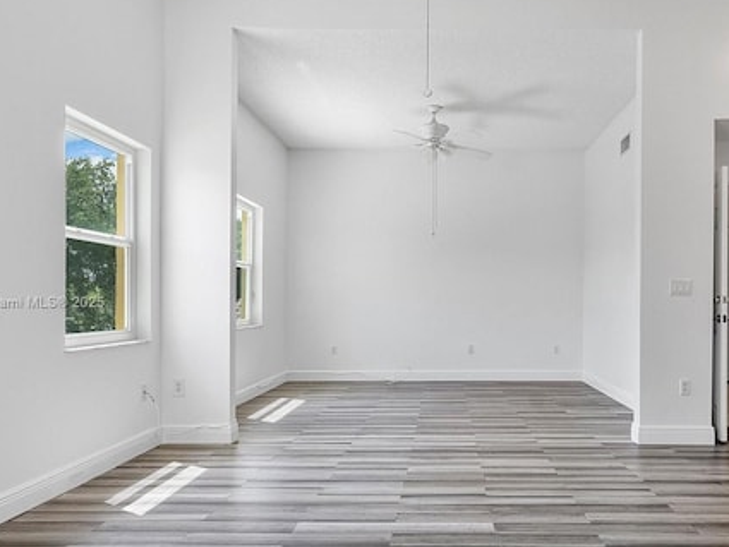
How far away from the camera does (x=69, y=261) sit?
4101 millimetres

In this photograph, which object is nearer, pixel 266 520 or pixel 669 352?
pixel 266 520

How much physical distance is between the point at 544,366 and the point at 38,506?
6.51 m

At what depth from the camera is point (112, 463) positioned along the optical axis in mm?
4307

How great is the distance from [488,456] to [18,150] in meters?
3.21

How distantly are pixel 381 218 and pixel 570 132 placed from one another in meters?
2.63

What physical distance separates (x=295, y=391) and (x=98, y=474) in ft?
12.5

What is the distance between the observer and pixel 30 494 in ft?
11.4

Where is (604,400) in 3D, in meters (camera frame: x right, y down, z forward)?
(2.55, 1.35, 6.90)

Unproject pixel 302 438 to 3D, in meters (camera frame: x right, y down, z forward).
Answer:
(-0.46, 1.25, 5.14)

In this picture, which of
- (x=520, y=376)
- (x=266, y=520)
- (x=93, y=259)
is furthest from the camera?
(x=520, y=376)

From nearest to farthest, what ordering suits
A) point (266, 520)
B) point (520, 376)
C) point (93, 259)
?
point (266, 520) → point (93, 259) → point (520, 376)

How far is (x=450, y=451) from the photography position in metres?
4.56

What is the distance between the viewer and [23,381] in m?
3.47

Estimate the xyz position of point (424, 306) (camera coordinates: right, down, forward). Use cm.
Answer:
(80, 43, 886)

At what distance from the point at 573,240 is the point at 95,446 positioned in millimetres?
6451

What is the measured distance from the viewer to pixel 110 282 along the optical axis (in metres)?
4.64

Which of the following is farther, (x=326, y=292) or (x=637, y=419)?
(x=326, y=292)

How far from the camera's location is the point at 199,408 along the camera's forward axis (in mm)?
5009

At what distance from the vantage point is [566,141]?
26.9ft

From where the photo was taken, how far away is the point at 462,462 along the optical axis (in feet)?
14.0

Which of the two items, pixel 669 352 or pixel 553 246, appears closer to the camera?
pixel 669 352

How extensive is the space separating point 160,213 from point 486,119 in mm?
3780
